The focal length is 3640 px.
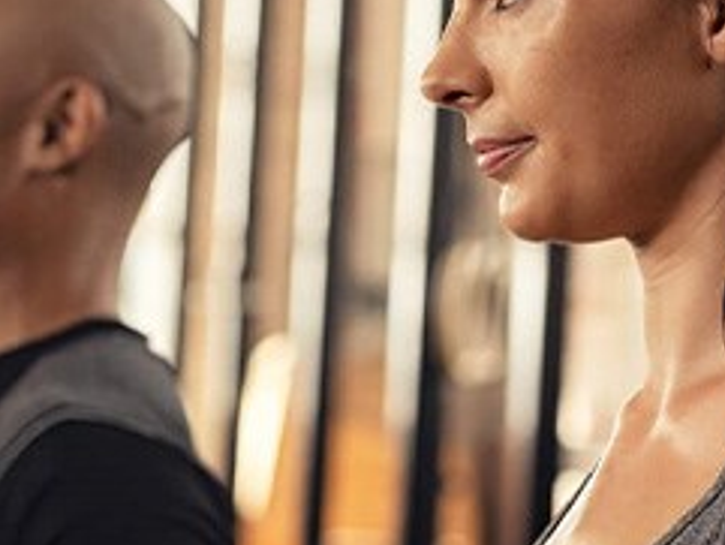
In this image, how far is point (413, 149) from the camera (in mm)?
7703

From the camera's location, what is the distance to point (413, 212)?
764 centimetres

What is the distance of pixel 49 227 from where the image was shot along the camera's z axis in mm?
2620

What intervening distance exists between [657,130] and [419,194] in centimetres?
591

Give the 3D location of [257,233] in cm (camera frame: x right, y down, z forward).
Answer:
(-29, -11, 999)

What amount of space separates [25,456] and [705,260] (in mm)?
796

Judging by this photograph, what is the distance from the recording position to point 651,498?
1.65 meters

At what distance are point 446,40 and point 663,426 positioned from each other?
0.21 meters

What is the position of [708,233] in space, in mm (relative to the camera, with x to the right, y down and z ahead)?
(163, -18, 1716)

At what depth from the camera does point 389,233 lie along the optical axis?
13189 millimetres

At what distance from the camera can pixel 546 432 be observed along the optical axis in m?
6.58

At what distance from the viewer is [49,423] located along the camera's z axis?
7.91 feet

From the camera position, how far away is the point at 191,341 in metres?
13.1

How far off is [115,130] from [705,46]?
98 cm

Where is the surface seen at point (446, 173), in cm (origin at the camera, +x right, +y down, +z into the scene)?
(18, -21, 762)

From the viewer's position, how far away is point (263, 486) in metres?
9.36

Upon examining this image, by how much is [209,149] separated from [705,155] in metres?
9.87
